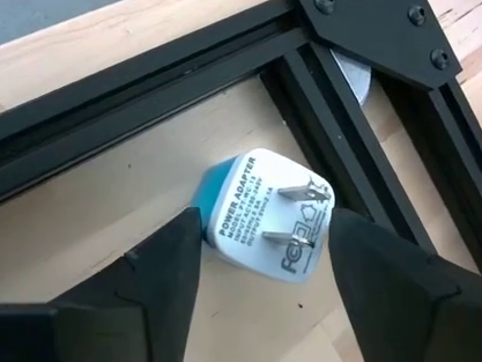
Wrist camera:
the white power plug @ column 266, row 214 lateral displacement: 0.3 cm left
